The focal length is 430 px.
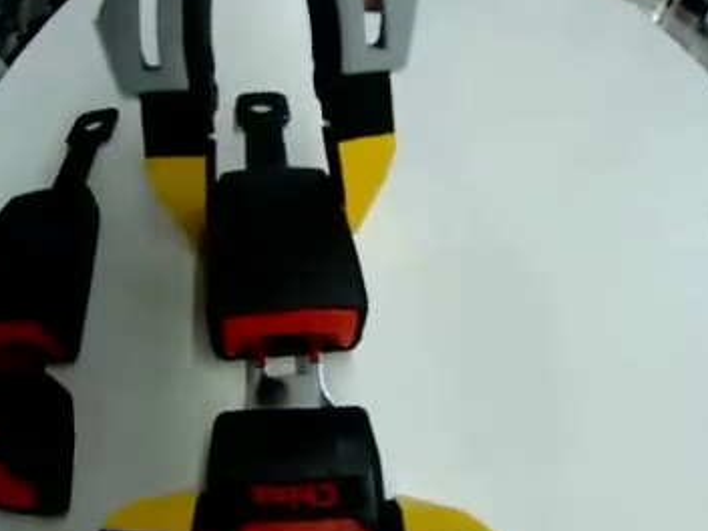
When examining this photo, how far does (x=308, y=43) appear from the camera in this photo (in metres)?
0.28

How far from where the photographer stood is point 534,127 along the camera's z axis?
26.4 centimetres

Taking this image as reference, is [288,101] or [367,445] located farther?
[288,101]

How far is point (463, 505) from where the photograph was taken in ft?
0.42

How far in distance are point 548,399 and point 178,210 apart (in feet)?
0.53

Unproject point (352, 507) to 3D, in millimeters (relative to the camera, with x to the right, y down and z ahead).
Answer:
(2, 62, 98)

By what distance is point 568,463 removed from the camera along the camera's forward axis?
14.2cm

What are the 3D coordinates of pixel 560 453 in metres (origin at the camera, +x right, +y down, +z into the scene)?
(0.086, 0.071, 0.144)

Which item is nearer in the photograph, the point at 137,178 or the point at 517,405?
the point at 517,405

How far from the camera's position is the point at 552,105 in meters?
0.29

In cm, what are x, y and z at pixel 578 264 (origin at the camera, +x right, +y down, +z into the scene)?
(11.7, -0.4, 20.0)

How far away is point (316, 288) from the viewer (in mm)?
130

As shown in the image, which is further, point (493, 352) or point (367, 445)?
point (493, 352)

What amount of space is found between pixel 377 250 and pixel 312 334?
0.06m

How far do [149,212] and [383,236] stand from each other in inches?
4.10

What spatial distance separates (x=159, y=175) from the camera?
0.13m

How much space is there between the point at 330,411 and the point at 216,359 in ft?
0.16

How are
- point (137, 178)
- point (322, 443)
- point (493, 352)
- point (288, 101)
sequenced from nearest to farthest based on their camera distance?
point (322, 443), point (493, 352), point (137, 178), point (288, 101)

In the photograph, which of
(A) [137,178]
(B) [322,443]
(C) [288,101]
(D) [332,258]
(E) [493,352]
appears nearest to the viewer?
(B) [322,443]

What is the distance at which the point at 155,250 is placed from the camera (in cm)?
16.3

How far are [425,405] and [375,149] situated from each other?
0.09 meters

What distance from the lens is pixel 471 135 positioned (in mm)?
242

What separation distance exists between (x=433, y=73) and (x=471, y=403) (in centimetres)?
22.7
